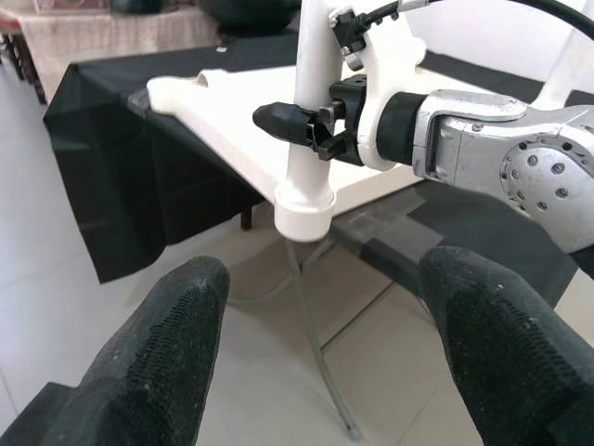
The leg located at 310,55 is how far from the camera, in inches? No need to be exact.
10 in.
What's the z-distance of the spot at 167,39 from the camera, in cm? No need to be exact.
114 cm.
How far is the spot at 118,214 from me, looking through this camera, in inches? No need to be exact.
35 in.
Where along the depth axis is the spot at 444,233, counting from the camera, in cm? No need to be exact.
37 cm.
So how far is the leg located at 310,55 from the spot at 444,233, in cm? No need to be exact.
22 cm.
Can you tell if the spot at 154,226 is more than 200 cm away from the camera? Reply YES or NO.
NO.
